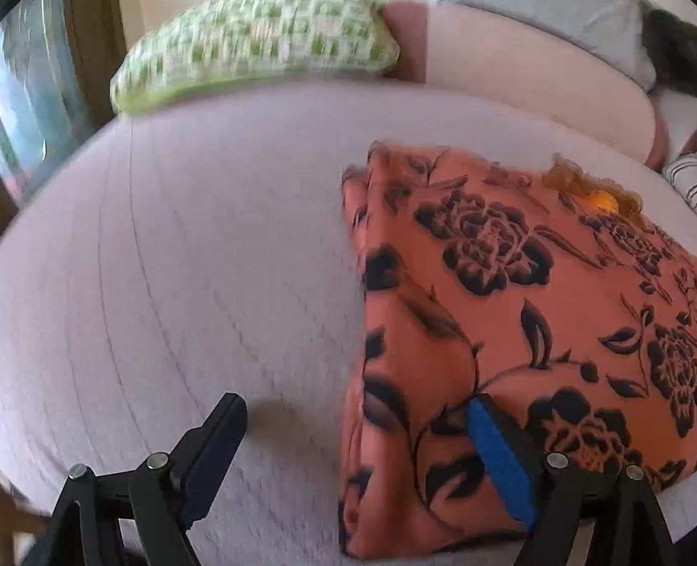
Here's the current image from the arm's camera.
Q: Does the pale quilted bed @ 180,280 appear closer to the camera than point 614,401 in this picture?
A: Nope.
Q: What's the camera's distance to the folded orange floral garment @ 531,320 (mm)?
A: Around 120 mm.
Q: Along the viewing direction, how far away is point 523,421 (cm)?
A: Around 9.5 cm.
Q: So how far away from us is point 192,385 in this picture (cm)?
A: Around 12.2 cm.
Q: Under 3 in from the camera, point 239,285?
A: Nope.
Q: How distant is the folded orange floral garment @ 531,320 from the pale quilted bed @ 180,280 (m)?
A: Around 0.185 m.
